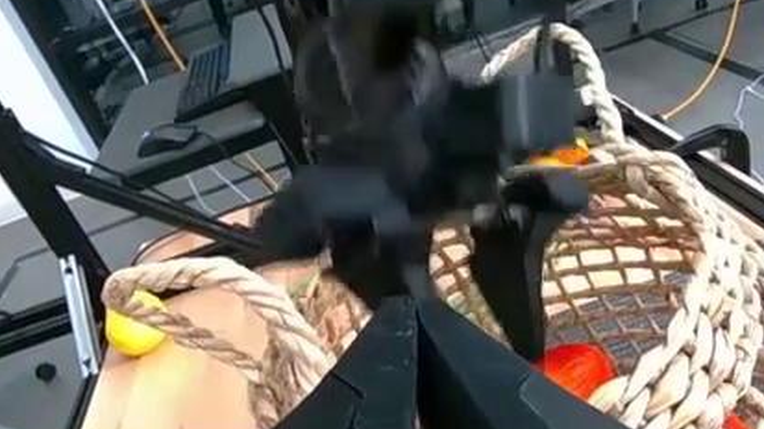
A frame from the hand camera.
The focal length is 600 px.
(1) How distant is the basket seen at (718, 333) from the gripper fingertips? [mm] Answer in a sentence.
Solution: The gap is 164 mm.
